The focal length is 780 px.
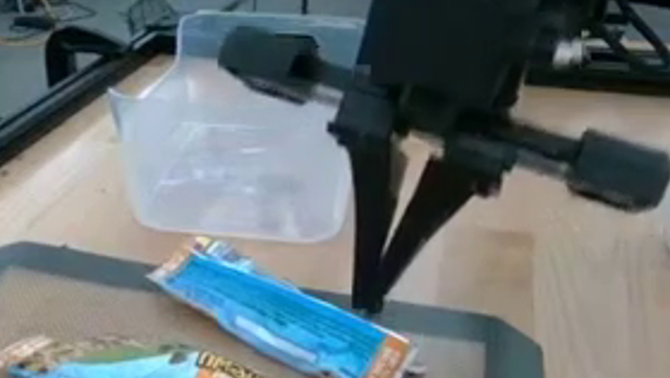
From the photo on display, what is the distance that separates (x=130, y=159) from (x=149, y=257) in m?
0.059

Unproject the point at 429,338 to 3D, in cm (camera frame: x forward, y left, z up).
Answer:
(36.5, -4.3, -7.1)

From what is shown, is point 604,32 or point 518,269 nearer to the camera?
point 518,269

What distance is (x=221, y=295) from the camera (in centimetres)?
36.5

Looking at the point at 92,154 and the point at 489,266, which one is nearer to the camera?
the point at 489,266

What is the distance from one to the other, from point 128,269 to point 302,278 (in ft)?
0.308

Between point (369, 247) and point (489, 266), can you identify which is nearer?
point (369, 247)

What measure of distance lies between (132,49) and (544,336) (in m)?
0.475

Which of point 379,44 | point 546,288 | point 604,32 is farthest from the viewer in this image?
point 604,32

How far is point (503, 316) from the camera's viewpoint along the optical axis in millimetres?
386

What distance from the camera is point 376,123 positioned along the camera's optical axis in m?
0.317

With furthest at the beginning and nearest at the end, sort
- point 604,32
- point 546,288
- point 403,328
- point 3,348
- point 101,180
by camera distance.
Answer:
point 604,32
point 101,180
point 546,288
point 403,328
point 3,348

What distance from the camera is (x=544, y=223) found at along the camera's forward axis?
1.563 feet

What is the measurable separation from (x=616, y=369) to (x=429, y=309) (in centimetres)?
8.8

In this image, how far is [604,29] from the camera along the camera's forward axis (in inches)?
27.58

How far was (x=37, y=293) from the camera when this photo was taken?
0.378 m

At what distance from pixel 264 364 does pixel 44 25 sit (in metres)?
4.091

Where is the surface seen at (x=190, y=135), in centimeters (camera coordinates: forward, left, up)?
(42.9, 8.1, 2.9)

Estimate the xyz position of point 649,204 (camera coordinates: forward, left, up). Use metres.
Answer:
(0.299, -0.113, -0.007)

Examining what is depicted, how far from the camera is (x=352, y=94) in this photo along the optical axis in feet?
1.054

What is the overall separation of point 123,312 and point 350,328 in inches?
4.46

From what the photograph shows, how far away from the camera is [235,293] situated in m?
0.366

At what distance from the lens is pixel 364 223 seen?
33.4 cm
